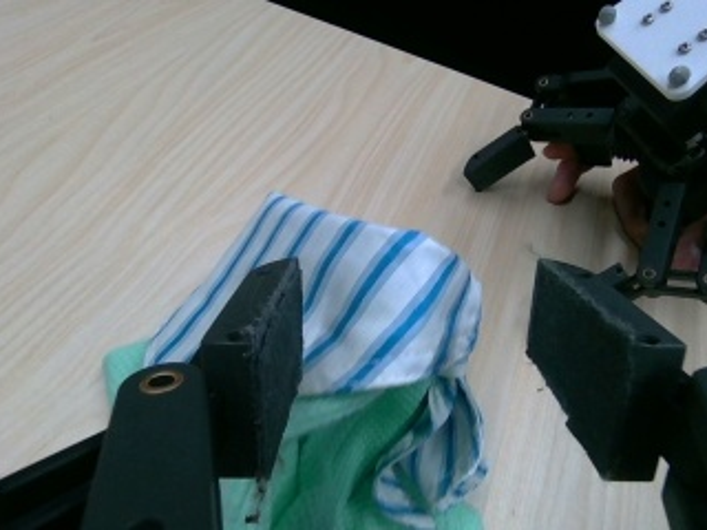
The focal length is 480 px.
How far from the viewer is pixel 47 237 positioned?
0.226 metres

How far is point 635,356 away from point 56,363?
0.200m

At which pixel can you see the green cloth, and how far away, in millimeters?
[339, 473], 151 millimeters

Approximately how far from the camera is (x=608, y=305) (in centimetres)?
7.7

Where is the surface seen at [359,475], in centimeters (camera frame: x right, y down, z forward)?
(0.2, 6.7, 15.3)

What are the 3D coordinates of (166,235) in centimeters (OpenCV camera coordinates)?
(-9.0, -1.4, 23.7)

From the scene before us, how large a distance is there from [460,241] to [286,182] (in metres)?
0.103

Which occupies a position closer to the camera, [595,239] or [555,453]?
[555,453]

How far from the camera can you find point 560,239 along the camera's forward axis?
27.3 centimetres

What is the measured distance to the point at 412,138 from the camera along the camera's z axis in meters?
0.313

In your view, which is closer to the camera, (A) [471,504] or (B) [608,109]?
(A) [471,504]

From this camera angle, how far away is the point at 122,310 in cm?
20.8

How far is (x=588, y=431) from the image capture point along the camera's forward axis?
0.257 ft

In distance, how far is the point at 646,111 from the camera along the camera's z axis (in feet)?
0.697

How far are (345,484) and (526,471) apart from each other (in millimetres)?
81

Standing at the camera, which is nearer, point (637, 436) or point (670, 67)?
point (637, 436)

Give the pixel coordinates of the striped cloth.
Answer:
(350,299)

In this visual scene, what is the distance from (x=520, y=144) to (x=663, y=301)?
11.7 cm

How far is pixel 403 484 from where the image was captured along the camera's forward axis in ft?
0.545
